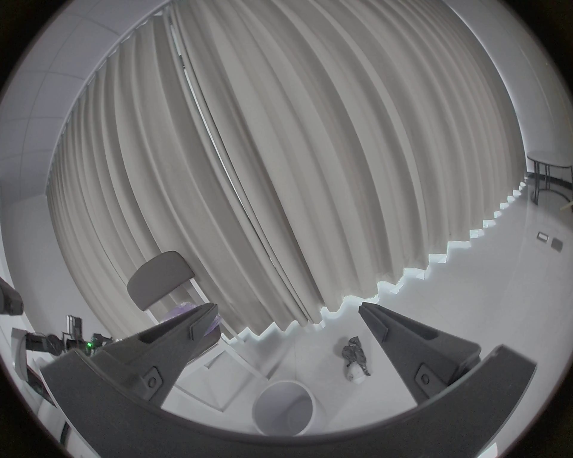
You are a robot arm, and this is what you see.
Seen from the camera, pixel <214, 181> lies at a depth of 734 millimetres.
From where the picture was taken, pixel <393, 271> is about 760 millimetres away.
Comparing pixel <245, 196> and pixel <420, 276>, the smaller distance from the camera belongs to pixel <245, 196>.
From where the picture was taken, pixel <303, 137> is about 625 millimetres away.
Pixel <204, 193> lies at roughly 684 millimetres from the camera.
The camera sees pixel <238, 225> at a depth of 805 millimetres.
